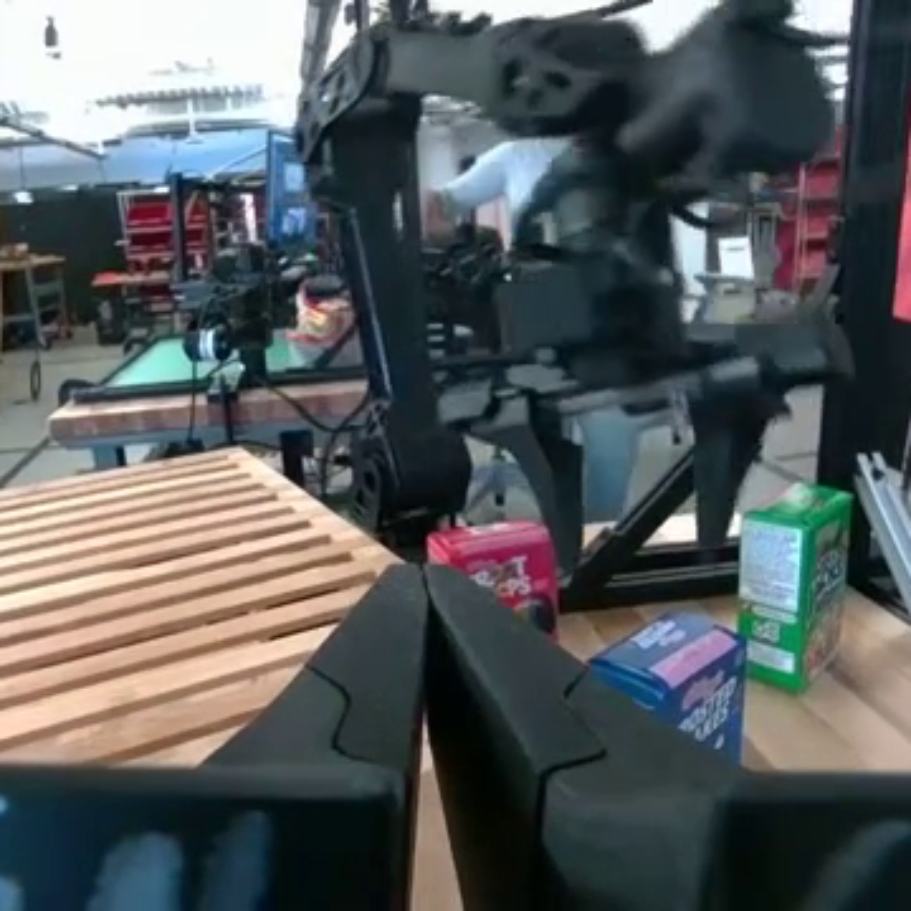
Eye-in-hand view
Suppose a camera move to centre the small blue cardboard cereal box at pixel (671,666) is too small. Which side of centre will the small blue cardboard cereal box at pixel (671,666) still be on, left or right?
right

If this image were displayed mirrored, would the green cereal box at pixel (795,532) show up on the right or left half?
left

